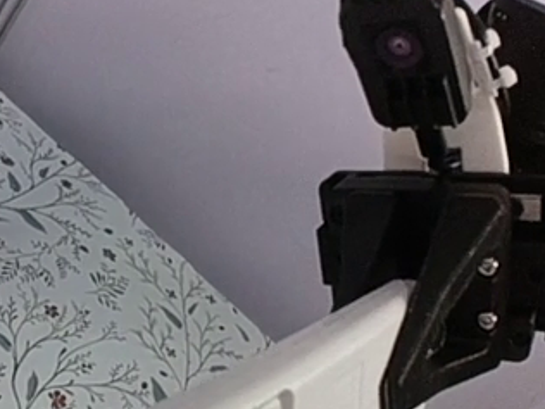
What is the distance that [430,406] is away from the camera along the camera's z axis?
76.7 cm

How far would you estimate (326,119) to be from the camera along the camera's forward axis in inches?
26.47

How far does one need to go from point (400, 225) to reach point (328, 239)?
0.128 ft

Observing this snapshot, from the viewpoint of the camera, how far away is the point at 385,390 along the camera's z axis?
152 millimetres

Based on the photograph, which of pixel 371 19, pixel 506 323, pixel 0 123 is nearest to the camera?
pixel 371 19

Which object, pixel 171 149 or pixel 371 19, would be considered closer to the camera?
pixel 371 19

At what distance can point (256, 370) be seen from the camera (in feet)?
0.369

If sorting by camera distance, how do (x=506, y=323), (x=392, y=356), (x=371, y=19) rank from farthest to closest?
(x=506, y=323) → (x=371, y=19) → (x=392, y=356)

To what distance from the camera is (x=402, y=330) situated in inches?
6.37

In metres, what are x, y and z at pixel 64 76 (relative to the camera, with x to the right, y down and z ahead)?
(-0.267, -0.170, 0.723)

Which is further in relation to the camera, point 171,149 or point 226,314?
point 171,149

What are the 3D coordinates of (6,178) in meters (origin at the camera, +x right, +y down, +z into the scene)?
(-0.271, -0.029, 0.558)

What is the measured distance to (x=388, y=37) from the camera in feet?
0.593

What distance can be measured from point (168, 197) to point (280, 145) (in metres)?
0.158

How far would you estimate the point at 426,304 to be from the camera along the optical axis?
0.550 feet

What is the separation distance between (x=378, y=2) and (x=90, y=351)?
39.3 centimetres

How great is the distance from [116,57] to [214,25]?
134 millimetres

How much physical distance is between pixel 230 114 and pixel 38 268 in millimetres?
301

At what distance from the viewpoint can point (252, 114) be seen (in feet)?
2.254

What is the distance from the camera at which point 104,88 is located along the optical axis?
0.716 m

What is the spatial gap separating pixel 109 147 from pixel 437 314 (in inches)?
24.78

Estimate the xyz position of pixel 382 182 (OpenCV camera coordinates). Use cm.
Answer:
(4.1, -0.9, 21.9)

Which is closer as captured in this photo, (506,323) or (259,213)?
(506,323)
